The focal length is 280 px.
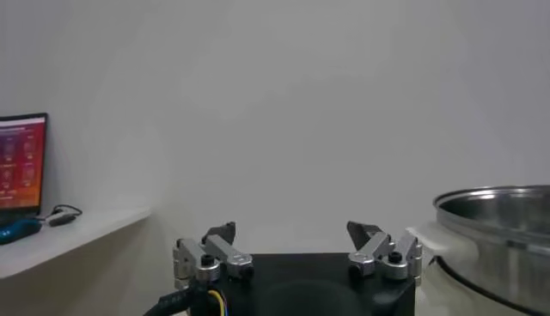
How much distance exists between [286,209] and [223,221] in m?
0.15

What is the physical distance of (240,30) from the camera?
2.071ft

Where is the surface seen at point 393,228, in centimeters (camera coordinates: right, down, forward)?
(26.0, 14.6, 62.3)

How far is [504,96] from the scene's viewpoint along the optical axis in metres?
0.59

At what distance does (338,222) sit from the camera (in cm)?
63.0

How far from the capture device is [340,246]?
2.068ft

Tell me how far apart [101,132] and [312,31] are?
1.772 feet

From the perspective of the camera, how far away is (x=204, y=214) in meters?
0.65

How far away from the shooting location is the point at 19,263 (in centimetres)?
34.5

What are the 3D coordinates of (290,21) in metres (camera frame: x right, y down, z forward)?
(0.033, -0.311, 0.621)

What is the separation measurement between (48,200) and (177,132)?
1.192 feet

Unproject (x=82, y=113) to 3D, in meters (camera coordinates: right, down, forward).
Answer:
(-0.460, -0.116, 0.670)

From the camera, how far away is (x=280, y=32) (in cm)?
62.4

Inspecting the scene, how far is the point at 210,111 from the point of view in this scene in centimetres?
64.4

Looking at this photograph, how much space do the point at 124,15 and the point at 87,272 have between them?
61.9 centimetres

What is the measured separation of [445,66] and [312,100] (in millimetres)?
291

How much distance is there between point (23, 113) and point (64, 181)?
0.19 m

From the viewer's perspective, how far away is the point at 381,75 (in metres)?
0.61
